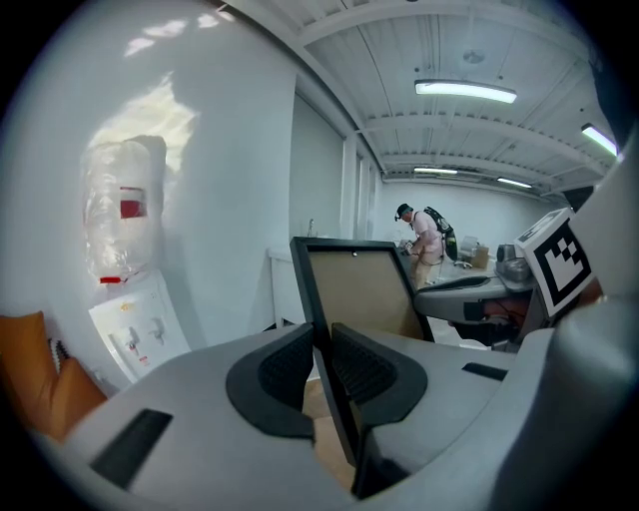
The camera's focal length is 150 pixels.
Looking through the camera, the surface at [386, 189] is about 179 in away.
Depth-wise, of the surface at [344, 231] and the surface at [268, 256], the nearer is the surface at [268, 256].
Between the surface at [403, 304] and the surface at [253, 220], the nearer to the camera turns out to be the surface at [403, 304].
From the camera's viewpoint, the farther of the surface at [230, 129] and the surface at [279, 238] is the surface at [279, 238].
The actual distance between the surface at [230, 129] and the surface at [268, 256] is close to 37 in.
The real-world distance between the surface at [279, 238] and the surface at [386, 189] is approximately 183 in.
